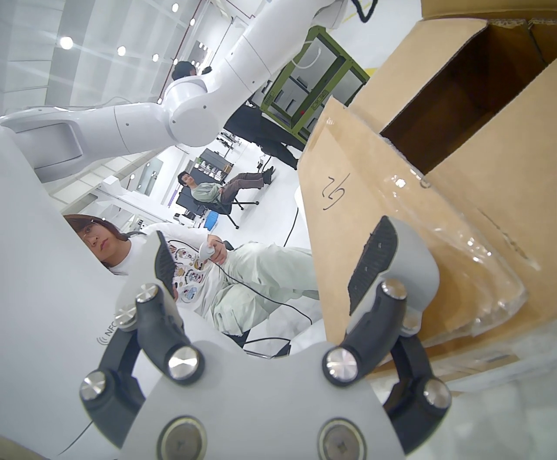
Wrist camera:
the spot at pixel 318,170 distance from lens (centimeters):
26.6
farther of the spot at pixel 91,61 and the spot at pixel 175,350:
spot at pixel 91,61
the spot at pixel 322,218 distance from the spot at pixel 73,264 (centimeters):
30.3
deeper object, the spot at pixel 468,303 vs the spot at pixel 165,169:
spot at pixel 165,169
